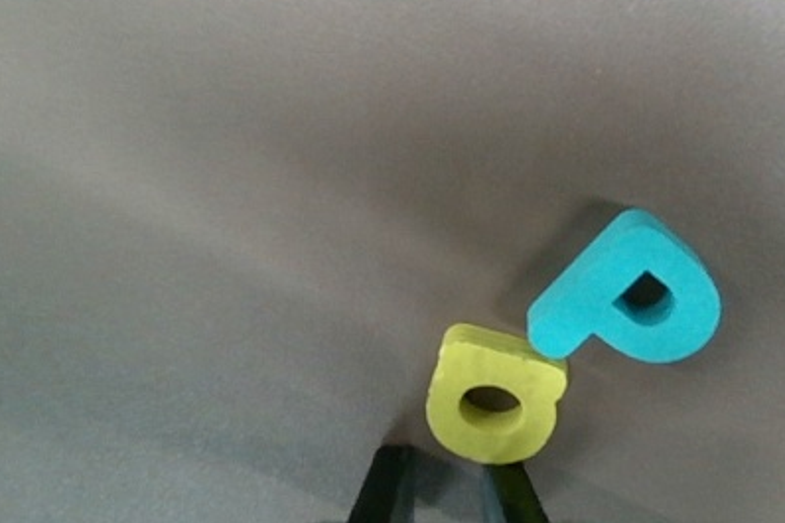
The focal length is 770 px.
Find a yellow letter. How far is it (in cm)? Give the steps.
Position in the image: (482, 358)
Opposite edges: (432, 381), (555, 416)
Size in pixels = √((555 − 432)² + (416 − 381)²) = 128 px
Real size ≈ 2.3 cm
Distance from the camera = focal length × real size ÷ size in pixels = 770 × 2.3 ÷ 128 = 13.8 cm
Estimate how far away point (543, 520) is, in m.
0.129
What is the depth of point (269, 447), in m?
0.152
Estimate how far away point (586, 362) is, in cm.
14.0
